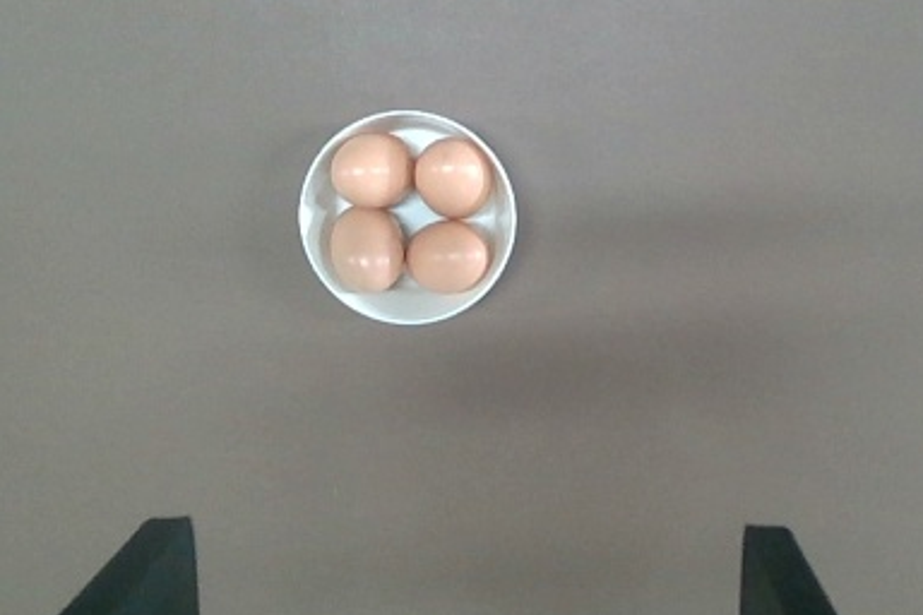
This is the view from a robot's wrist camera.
- i wonder if the egg at (371, 166) is wider than 0.03 m
- Yes.
- From where this photo was taken, how far away is the egg at (371, 166)? Roughly is fine.
- 0.50 m.
